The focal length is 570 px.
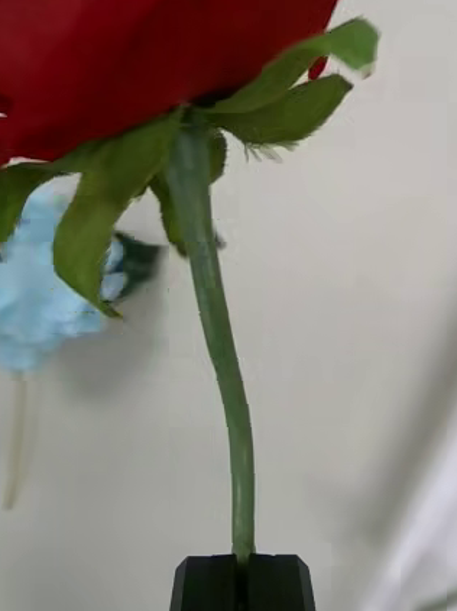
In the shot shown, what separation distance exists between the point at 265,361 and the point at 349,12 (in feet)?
0.76

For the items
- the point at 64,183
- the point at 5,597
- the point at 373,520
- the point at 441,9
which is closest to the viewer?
the point at 441,9

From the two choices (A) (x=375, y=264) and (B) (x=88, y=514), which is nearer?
(A) (x=375, y=264)

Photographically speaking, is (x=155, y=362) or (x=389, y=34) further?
(x=155, y=362)

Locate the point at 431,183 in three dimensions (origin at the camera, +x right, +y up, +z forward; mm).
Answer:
(122, 73, 337)

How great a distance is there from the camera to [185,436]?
1.417 feet

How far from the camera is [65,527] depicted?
1.622ft

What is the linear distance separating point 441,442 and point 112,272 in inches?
10.13

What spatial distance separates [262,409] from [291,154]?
0.577ft

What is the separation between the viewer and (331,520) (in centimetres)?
39.3

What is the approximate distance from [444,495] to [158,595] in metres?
0.26

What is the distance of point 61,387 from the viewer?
474 millimetres

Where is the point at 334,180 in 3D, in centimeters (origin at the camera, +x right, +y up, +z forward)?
(6.8, 8.0, 36.0)

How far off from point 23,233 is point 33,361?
0.286ft

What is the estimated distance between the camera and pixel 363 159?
13.84 inches

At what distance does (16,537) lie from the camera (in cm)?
52.0

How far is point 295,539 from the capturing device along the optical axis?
0.41m

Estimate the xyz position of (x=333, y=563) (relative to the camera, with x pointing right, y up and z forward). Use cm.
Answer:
(7.3, -17.9, 39.7)

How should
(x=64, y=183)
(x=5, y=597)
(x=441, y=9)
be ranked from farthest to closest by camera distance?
1. (x=5, y=597)
2. (x=64, y=183)
3. (x=441, y=9)

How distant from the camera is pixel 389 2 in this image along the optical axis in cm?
33.2

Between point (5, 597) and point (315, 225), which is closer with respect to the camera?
point (315, 225)

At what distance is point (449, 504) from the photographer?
1.141 feet

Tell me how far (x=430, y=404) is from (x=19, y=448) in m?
0.35
